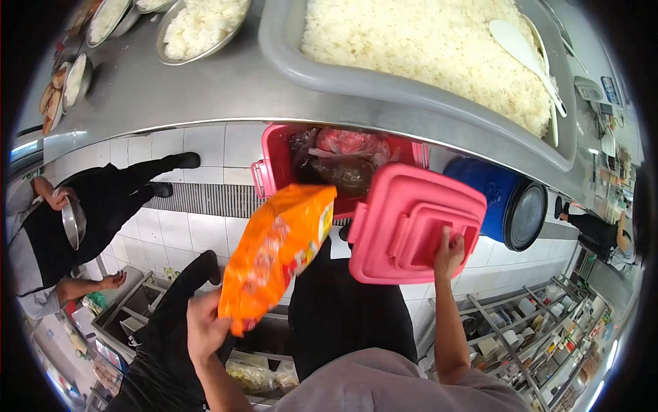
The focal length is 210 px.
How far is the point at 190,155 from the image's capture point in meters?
1.05

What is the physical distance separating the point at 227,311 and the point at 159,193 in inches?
55.35

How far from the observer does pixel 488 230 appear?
0.74 m

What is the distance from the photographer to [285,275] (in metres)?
0.33

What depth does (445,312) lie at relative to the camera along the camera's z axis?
390 millimetres

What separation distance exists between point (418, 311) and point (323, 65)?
1826 millimetres

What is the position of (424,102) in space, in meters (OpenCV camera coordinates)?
(0.083, -0.097, 0.148)

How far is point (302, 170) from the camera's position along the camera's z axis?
818 mm

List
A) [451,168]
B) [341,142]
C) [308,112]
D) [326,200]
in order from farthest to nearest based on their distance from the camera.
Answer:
1. [451,168]
2. [341,142]
3. [326,200]
4. [308,112]

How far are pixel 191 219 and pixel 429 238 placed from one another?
1401 mm

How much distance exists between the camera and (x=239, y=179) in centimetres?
113.4

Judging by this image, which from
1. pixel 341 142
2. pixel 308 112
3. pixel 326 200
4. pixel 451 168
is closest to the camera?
pixel 308 112

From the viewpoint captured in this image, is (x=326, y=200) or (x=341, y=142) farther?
(x=341, y=142)

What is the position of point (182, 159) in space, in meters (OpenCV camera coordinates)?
(-0.886, -0.336, 1.023)

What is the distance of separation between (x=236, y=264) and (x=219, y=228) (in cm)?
110.5

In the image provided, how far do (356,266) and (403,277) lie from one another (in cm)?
13.1

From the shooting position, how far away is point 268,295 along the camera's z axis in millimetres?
280

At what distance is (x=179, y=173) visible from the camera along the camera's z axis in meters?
1.09

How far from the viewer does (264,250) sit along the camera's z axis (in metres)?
0.28

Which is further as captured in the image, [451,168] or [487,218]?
[451,168]

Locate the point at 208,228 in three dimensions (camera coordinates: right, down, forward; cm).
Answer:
(-78.7, 8.4, 122.7)

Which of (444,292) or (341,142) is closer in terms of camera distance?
(444,292)

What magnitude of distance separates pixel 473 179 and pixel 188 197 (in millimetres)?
1673
